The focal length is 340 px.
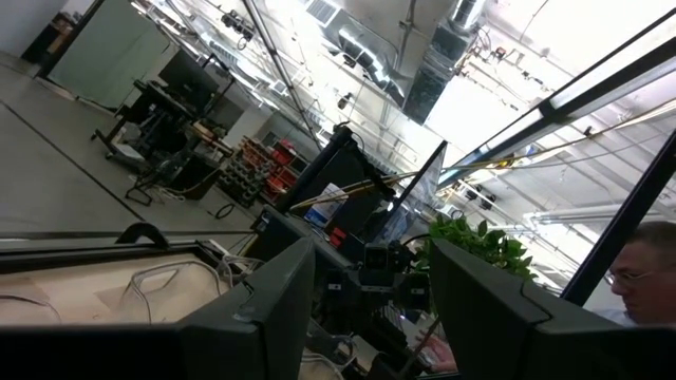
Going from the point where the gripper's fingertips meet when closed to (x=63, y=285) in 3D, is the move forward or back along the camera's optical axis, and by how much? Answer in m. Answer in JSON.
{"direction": "forward", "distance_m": 0.239}

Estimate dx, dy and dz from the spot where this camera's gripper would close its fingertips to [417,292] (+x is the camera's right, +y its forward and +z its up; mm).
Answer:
(110, 425, -136)

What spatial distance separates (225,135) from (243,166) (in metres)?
0.576

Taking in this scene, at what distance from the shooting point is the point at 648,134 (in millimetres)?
2623

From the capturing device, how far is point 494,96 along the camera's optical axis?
10.302 feet

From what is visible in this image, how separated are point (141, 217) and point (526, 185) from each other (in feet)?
12.769

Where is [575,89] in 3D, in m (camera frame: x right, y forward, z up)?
(1.644, 2.374, 0.735)

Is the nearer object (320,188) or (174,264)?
(174,264)

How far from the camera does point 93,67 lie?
309.5 cm

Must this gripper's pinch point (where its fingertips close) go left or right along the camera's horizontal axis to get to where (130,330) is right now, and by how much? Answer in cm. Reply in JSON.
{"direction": "left", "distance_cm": 3.2}

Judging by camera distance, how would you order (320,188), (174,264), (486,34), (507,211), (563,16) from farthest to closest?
(507,211) > (486,34) > (563,16) > (320,188) > (174,264)

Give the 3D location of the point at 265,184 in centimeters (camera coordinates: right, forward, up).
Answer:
(-87.1, 397.8, 11.2)

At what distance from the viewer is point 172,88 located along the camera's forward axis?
347.9 centimetres

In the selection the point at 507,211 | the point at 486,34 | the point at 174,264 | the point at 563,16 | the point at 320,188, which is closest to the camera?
the point at 174,264

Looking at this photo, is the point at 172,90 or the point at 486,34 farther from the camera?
the point at 172,90

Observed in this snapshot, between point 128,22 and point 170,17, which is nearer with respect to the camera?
point 128,22

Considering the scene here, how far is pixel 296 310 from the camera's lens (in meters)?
0.079

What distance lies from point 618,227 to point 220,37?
463.1 centimetres

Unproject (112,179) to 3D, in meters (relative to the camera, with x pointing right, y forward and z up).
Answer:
(-1.812, 2.692, 0.110)

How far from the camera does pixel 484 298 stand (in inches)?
2.84

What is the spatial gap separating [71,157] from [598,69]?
375.2cm

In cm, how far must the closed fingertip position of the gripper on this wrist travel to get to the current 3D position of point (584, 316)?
6.0

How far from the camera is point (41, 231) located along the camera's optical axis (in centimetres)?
169.2

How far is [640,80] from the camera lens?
1.926 metres

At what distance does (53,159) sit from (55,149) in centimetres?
20.8

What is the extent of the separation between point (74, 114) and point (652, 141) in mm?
5183

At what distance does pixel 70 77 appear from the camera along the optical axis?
9.941 ft
